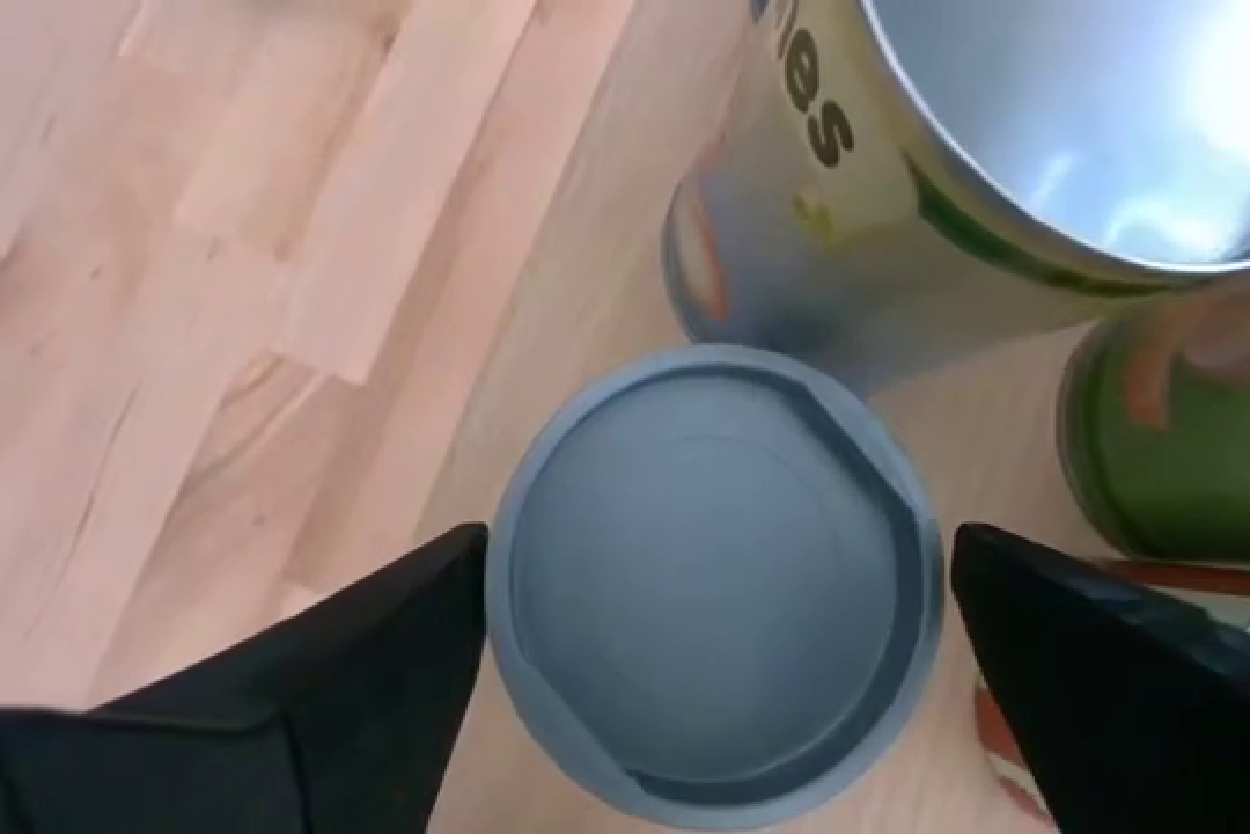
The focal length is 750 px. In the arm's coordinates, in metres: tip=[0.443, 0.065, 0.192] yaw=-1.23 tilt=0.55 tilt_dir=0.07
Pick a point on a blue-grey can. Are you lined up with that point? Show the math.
Blue-grey can: pixel (716, 582)
Going straight down, the gripper lands at: (732, 551)
Error right in the picture ≈ -0.003 m
Error up in the picture ≈ -0.004 m
Picture right, in the arm's axes = (cos(yaw), sin(yaw)) = (cos(-1.23), sin(-1.23)) = (0.334, -0.942)
Picture up, in the arm's axes = (-sin(yaw), cos(yaw)) = (0.942, 0.334)
Move = error right · picture right + error up · picture up = -0.003 · (0.334, -0.942) + (-0.004) · (0.942, 0.334) = (-0.005, 0.001) m
Target = tip + move = (0.443, 0.065) + (-0.005, 0.001) = (0.438, 0.066) m
Length of the move = √((-0.005)² + 0.001²) = 0.005 m
Lined up (within 0.02 m)? 0.005 < 0.02, so yes
